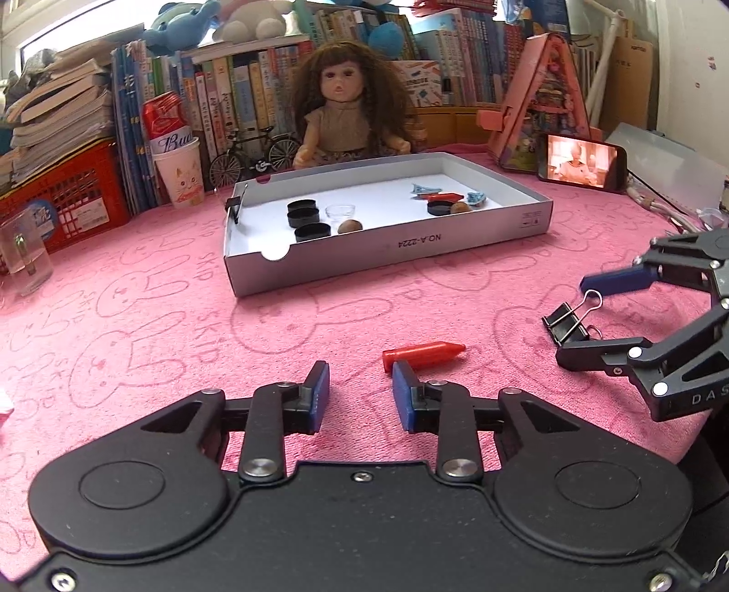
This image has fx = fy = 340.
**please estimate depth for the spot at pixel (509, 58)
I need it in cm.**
approx. 61.6cm

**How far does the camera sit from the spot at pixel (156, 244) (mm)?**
approx. 364mm

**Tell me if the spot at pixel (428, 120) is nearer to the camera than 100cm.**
yep

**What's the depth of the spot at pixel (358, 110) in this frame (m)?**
approx. 0.478m

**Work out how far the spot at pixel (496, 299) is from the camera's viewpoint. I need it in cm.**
approx. 22.9cm

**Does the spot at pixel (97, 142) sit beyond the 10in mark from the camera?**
yep

